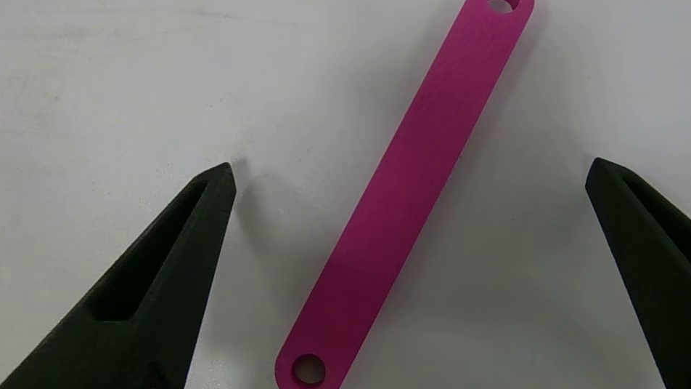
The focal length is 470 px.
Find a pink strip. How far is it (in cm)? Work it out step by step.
Position in the image: (359, 273)
Endpoints: (374, 171), (434, 203)
Size in pixels = sqrt((434 - 374)**2 + (203 - 171)**2) = 68 px
Physical size ~ 1.8 cm
Depth = focal length * physical size / size in pixels = 470 * 1.8 / 68 = 12.4 cm
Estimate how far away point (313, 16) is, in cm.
13.9
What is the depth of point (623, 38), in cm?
13.5
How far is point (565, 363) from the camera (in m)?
0.12
